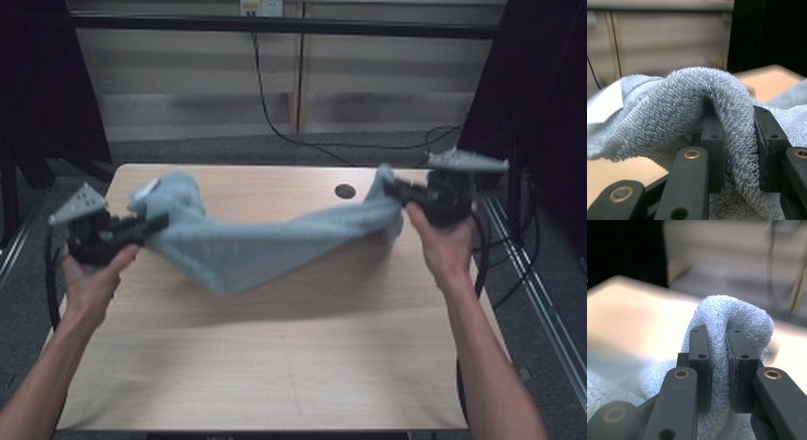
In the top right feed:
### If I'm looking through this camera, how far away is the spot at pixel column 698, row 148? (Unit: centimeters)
7 centimeters

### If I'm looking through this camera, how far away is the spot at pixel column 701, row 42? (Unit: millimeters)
1831 millimeters

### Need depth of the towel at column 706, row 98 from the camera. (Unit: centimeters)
10 centimeters

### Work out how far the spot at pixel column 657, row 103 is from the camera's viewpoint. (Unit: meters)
0.10 meters

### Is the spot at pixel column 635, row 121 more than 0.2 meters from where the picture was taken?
nope

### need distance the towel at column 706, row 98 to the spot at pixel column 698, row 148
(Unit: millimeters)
30 millimeters

